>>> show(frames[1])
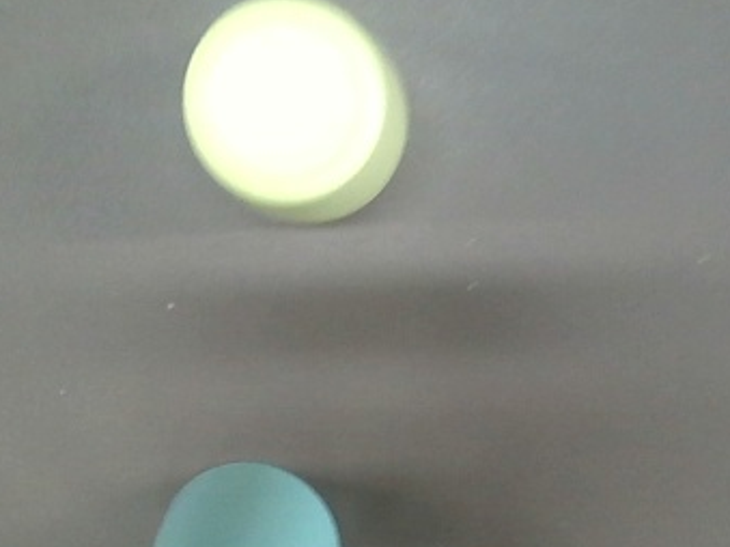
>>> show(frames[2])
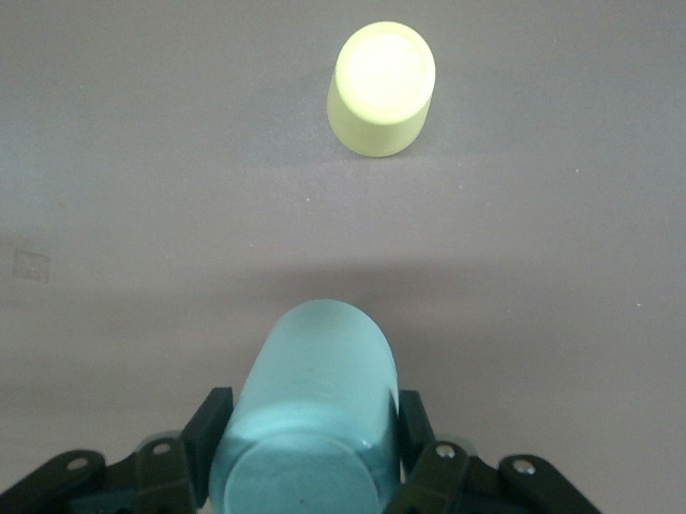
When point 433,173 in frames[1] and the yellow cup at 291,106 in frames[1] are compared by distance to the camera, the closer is the yellow cup at 291,106 in frames[1].
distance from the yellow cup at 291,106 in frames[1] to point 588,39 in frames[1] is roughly 13.4 centimeters
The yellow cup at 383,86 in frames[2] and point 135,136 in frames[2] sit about 20.6 centimeters from each other.
